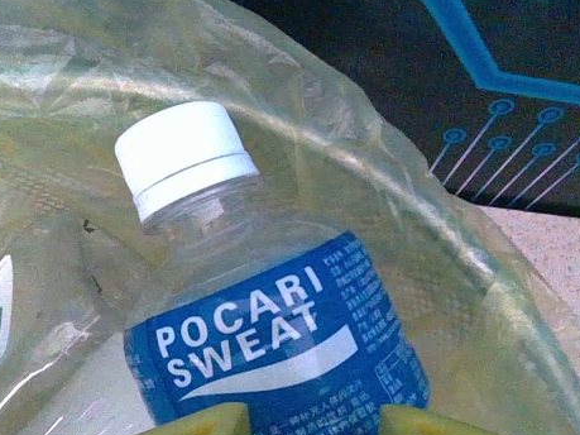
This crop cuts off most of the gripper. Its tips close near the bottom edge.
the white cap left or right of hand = left
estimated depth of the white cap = 4.6 inches
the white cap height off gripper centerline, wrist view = up 1.6 inches
